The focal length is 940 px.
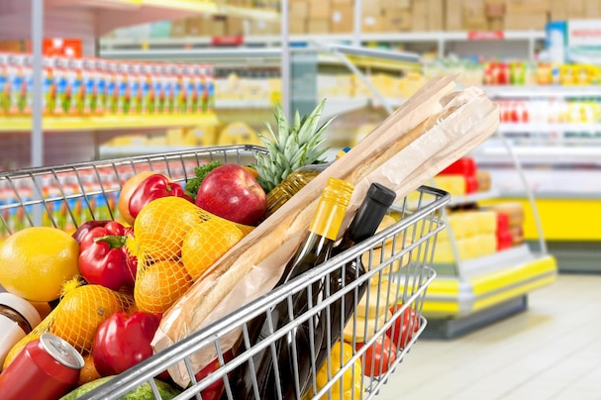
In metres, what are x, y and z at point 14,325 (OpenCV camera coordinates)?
(-0.40, 0.17, 1.31)

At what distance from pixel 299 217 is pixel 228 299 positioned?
0.15m

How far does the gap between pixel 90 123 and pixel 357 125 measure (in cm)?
145

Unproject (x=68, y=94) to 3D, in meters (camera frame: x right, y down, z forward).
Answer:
(-1.11, -0.50, 4.52)

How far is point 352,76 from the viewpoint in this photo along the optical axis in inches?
197

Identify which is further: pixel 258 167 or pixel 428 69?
pixel 428 69

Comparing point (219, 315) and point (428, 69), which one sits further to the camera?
point (428, 69)

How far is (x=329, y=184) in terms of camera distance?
115 centimetres

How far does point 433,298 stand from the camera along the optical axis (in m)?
4.83

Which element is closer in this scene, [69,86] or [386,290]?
[386,290]

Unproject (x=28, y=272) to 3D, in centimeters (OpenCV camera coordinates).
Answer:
(-40, 11, 139)

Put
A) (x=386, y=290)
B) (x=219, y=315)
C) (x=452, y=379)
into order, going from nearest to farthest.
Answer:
(x=219, y=315) < (x=386, y=290) < (x=452, y=379)

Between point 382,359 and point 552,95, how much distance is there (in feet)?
22.3

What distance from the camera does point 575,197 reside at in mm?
7343

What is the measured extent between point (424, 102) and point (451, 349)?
356 centimetres

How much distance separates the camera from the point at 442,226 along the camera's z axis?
139cm

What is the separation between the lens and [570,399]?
3802 millimetres

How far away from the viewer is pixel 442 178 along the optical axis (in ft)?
17.3

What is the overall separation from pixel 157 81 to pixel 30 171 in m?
3.82

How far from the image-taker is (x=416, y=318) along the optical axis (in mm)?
1454

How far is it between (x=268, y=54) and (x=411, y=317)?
4.00 metres

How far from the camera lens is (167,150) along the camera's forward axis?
573cm

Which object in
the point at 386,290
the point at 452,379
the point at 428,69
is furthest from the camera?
the point at 428,69
